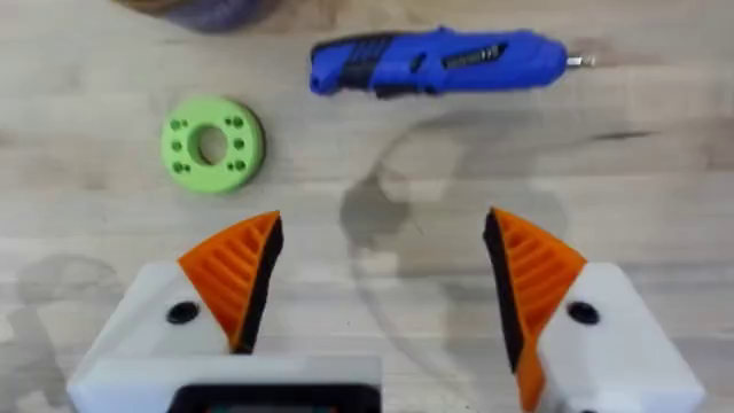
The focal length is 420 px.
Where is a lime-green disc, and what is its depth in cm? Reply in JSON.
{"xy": [200, 114], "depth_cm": 36.9}
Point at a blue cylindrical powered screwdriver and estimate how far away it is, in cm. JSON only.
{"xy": [442, 61], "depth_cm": 32.5}
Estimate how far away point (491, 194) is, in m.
0.369
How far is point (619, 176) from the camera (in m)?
0.358
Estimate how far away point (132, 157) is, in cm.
40.0
